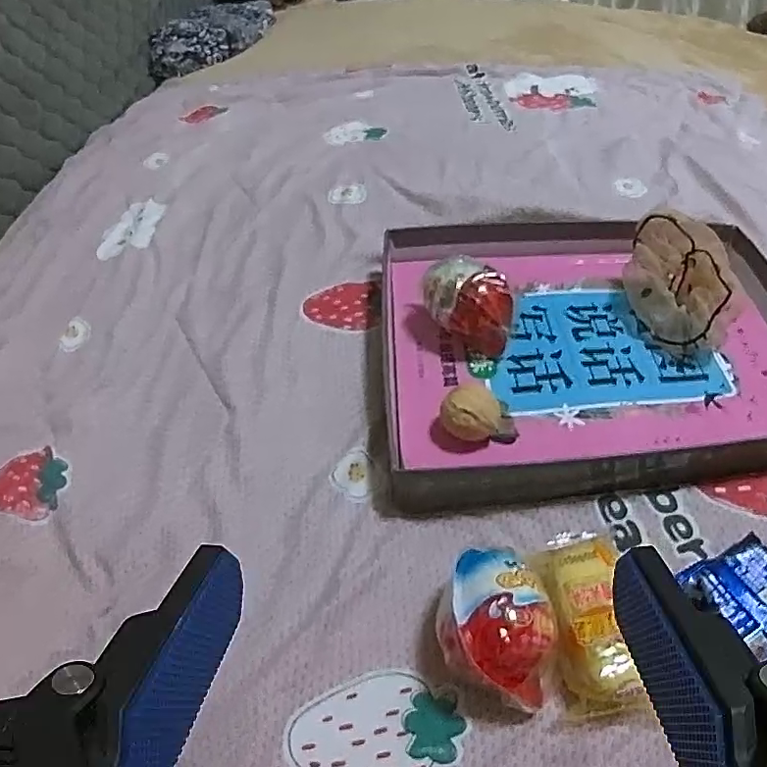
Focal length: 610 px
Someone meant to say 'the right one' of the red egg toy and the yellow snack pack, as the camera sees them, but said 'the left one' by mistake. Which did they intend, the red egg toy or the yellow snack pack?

The yellow snack pack

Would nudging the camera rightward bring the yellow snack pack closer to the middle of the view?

Yes

